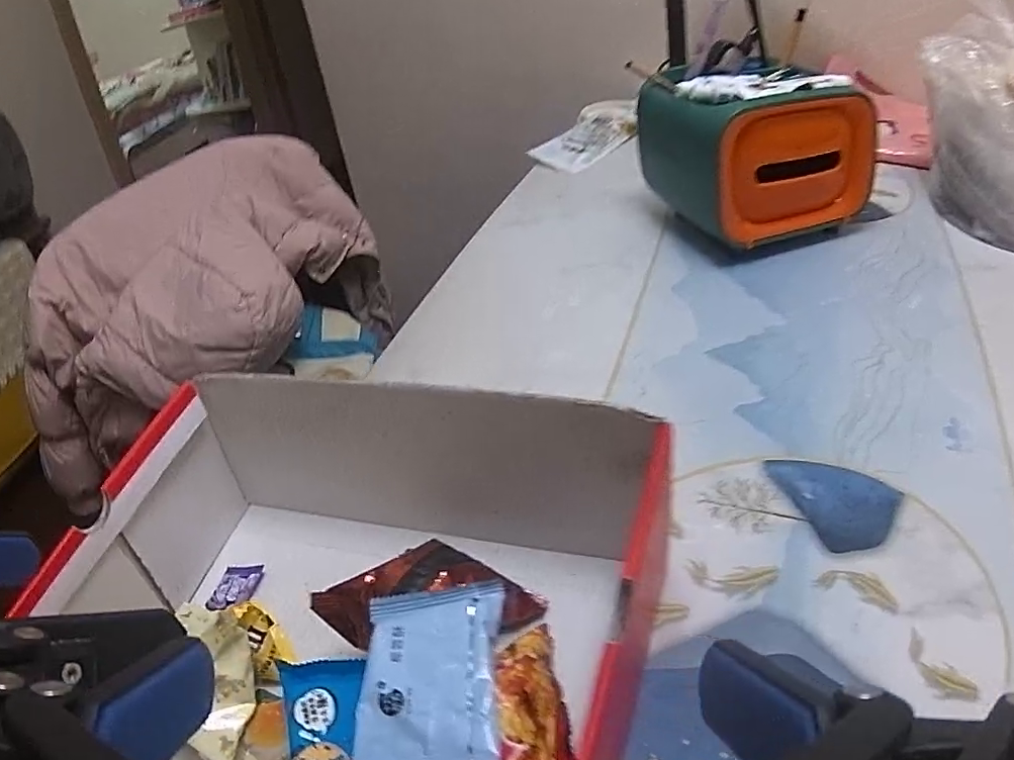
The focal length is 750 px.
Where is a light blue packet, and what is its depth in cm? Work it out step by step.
Location: (428, 668)
Edge pixels: (364, 680), (493, 681)
Apparent span = sqrt((493 - 364)^2 + (681 - 680)^2) = 129 px
Real span ≈ 5.2 cm
Distance = focal length * real span / apparent span = 750 * 5.2 / 129 = 30.2 cm
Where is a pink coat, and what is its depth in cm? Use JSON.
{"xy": [170, 285], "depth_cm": 93.0}
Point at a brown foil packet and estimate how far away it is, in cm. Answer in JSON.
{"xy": [428, 568], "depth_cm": 34.7}
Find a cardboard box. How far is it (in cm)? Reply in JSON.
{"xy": [315, 481], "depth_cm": 44.8}
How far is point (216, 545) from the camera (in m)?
0.459
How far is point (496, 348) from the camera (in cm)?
57.4
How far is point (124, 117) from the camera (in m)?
2.881
